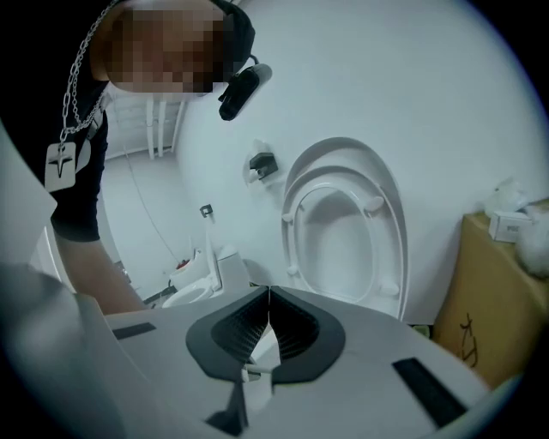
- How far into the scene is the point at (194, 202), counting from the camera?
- Approx. 185 cm.
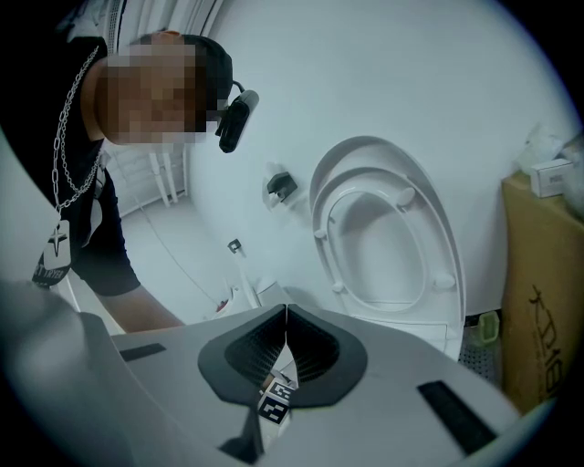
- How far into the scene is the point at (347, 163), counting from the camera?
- Approx. 34 cm.
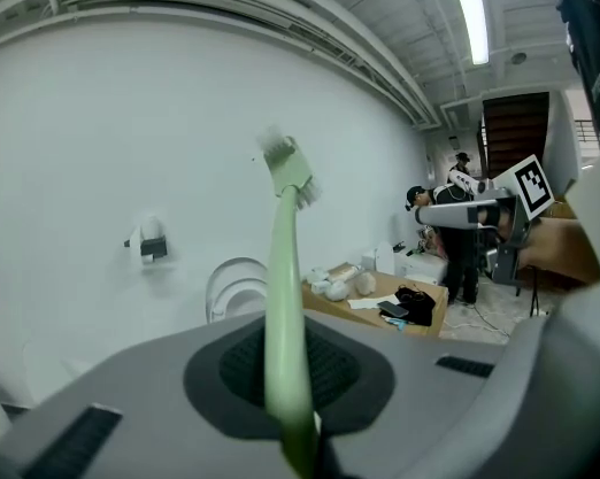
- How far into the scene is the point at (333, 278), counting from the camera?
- Approx. 111 cm.
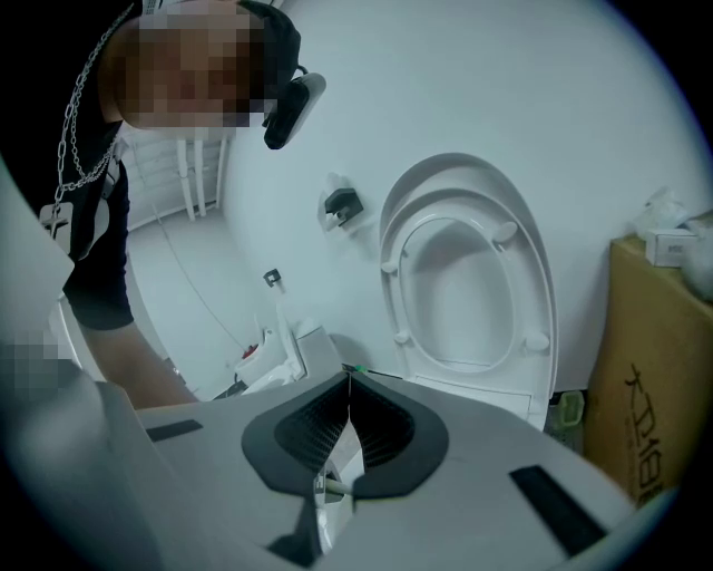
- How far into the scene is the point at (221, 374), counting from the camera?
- Approx. 157 cm.
